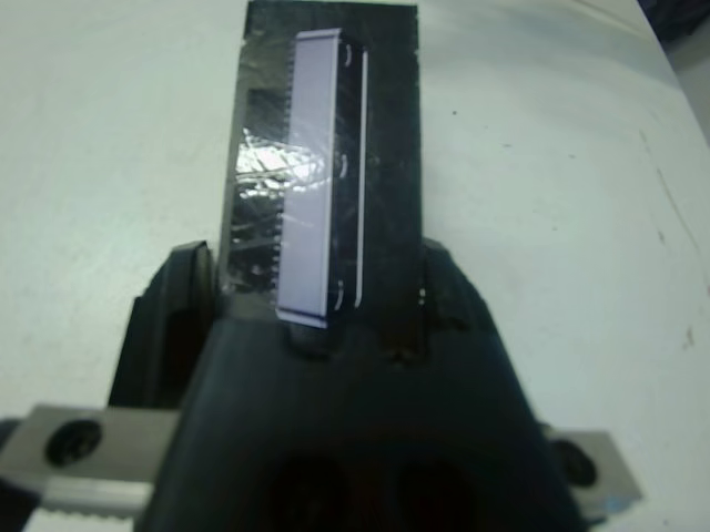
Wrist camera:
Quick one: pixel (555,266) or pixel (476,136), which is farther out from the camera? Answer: Probably pixel (476,136).
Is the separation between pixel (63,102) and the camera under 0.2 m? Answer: yes
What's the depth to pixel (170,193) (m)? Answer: 0.130 m, roughly.
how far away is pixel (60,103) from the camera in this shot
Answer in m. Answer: 0.137 m.
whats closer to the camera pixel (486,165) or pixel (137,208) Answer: Pixel (137,208), by the look of it.
